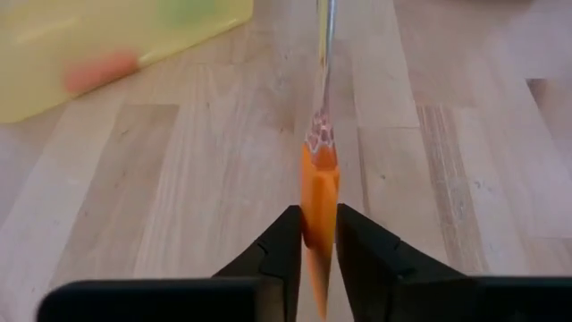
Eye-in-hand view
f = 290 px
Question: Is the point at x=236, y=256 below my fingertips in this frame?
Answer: Yes.

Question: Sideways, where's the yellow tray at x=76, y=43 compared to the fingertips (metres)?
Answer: I'd say 0.177 metres to the left.

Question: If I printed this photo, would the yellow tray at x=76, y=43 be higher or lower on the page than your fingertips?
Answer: The yellow tray at x=76, y=43 is higher in the photo.

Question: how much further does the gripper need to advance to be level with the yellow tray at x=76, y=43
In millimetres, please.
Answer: 146 millimetres.

